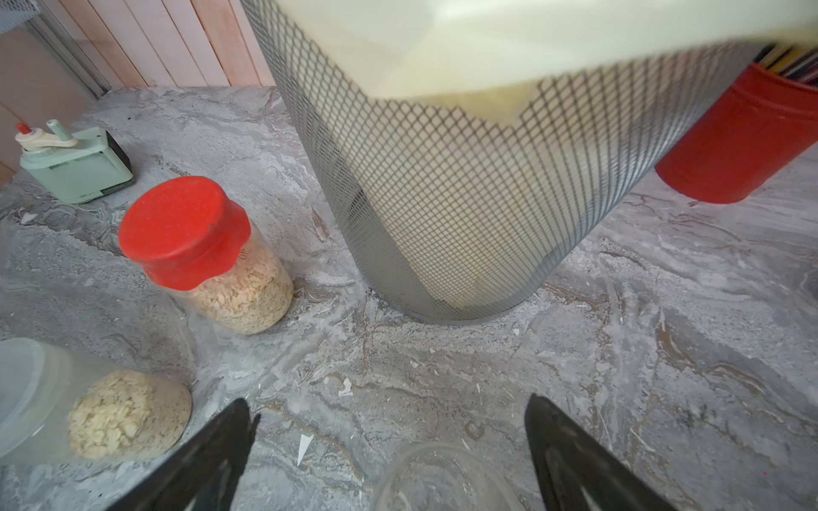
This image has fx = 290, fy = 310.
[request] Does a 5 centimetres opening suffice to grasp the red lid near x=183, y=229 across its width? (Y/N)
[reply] N
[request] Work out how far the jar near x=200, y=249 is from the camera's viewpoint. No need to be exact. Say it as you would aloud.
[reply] seventeen centimetres
